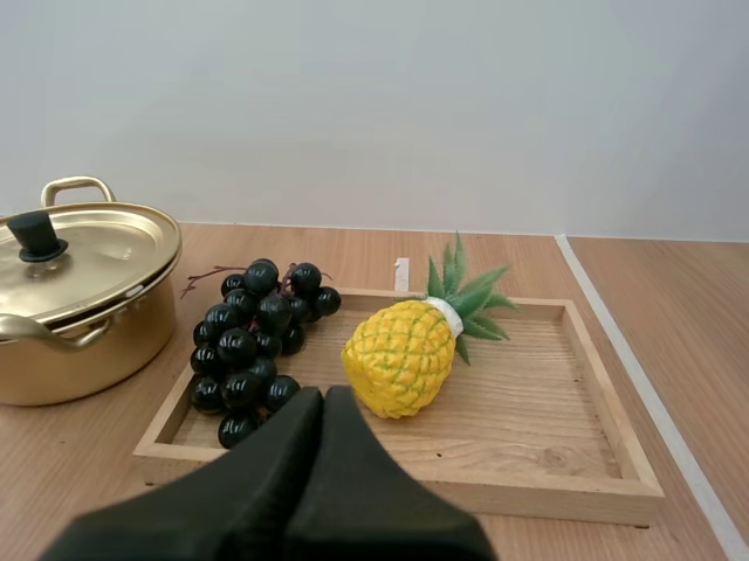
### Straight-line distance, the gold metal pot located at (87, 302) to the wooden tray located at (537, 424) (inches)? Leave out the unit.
10.5

